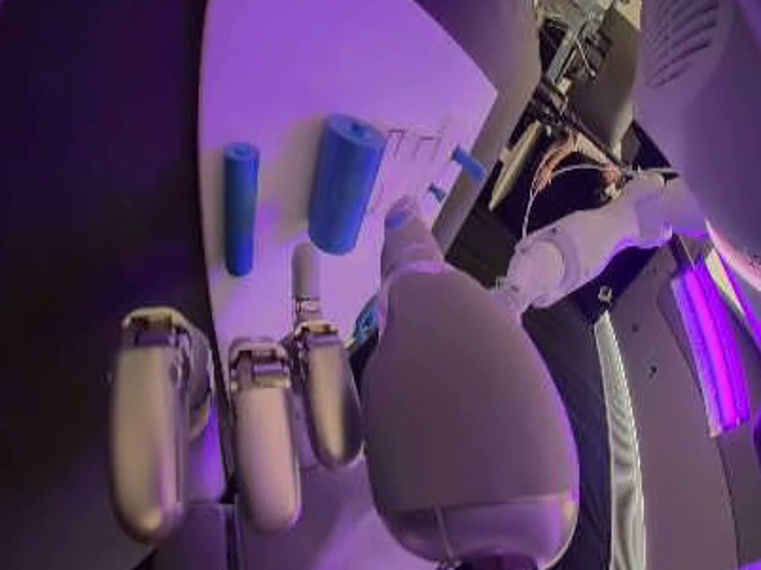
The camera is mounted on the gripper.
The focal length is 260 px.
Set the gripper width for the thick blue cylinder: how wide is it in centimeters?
3.3
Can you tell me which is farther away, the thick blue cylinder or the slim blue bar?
thick blue cylinder
